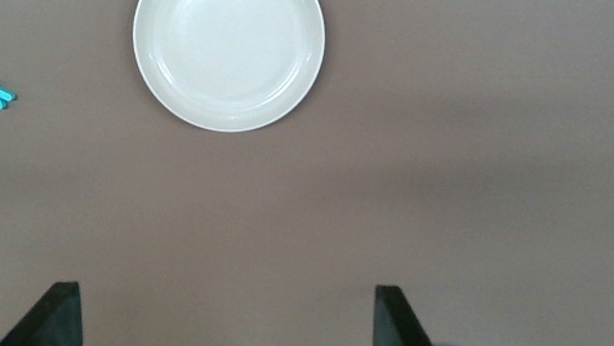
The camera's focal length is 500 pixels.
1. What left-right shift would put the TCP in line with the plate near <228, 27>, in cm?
left: 2.4 cm
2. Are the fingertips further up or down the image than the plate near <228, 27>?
down
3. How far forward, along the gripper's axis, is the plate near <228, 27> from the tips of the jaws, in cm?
38.6 cm
